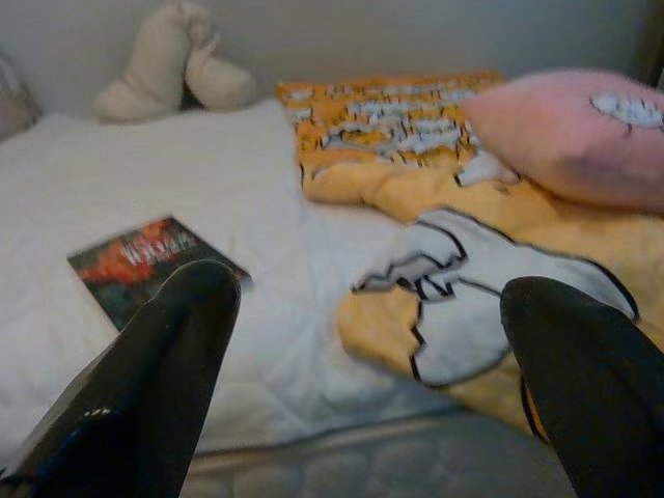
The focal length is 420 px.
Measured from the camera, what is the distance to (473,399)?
0.40 metres

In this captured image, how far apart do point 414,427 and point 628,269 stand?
0.26 m

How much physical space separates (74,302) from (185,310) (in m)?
0.47

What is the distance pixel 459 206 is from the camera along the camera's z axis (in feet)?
1.67

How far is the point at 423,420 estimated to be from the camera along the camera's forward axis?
0.42m

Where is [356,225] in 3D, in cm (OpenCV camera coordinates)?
(2.9, -3.3, 57.8)

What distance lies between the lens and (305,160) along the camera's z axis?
80.1 centimetres

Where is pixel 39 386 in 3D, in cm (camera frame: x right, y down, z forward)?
(-27.2, 12.6, 39.0)

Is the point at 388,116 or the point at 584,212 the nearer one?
the point at 584,212

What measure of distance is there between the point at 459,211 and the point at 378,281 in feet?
0.46

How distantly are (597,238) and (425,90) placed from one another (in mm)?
1013

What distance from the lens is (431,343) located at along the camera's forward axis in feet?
1.31

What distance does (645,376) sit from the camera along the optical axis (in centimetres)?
6.2

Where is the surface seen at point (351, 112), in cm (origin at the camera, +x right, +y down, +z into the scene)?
(4.2, -36.1, 111.7)

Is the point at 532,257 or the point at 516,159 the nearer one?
the point at 532,257

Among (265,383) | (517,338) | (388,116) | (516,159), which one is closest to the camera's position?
(517,338)

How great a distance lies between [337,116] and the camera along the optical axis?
1.08m

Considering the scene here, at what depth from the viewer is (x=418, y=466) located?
44.7cm

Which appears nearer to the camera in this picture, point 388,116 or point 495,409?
point 495,409

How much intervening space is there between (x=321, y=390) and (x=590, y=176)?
0.35 metres

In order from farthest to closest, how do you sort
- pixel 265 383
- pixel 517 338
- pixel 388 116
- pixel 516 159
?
1. pixel 388 116
2. pixel 516 159
3. pixel 265 383
4. pixel 517 338

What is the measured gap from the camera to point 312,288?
0.47 m

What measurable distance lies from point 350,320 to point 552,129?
0.32m
